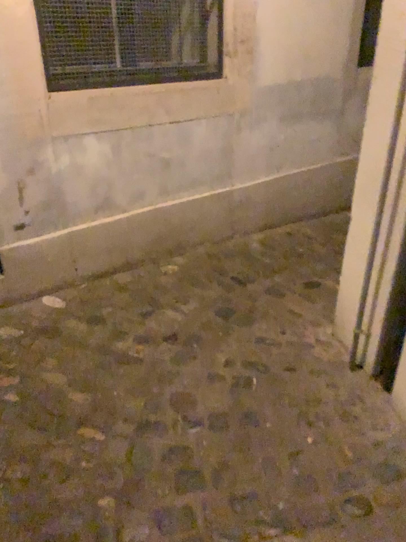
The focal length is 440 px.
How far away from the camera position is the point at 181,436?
1508 mm

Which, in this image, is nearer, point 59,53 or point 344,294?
point 344,294

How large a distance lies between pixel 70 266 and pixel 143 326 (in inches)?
21.0

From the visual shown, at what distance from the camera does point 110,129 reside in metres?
2.16

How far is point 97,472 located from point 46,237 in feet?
3.80

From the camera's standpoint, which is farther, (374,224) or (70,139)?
(70,139)

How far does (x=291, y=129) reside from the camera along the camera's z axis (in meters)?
2.98

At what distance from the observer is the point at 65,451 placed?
1457mm

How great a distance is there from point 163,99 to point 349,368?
1.59 m

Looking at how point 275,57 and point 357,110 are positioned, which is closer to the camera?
point 275,57

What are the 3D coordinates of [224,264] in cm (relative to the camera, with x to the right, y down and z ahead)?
(13, 0, 261)

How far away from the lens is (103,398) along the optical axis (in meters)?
1.67

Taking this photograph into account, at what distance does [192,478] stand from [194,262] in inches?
55.7

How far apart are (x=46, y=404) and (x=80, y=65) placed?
1.49 meters

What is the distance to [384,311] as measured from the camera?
1.59 m

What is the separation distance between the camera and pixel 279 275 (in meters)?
2.51

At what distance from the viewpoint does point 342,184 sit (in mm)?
3596

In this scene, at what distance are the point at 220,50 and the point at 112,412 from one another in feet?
6.75

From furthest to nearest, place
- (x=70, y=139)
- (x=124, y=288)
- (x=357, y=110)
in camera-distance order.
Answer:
(x=357, y=110) > (x=124, y=288) > (x=70, y=139)

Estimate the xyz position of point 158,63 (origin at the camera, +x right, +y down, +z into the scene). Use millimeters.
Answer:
(-227, -1051, 2311)

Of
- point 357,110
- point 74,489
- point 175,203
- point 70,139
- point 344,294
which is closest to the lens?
point 74,489

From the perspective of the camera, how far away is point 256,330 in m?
2.03

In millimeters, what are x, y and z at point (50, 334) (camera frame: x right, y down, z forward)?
(-673, 308, 1967)
